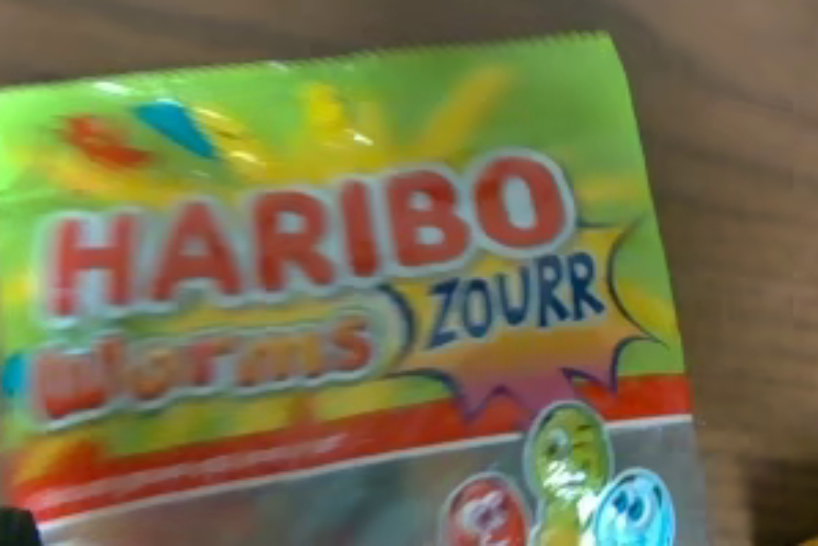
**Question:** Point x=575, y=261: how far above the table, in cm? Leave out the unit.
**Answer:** 1.8

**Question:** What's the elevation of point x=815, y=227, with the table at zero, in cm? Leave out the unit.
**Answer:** 0.0

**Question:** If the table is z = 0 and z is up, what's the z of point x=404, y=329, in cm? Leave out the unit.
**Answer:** 2.0

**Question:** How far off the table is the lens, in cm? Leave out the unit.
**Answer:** 19.4

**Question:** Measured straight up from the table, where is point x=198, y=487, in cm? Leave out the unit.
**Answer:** 2.3

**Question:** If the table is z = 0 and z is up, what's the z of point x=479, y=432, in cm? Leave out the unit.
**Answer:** 2.3

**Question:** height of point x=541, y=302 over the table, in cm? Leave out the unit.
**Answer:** 1.9

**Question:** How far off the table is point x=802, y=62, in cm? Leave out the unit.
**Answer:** 0.0

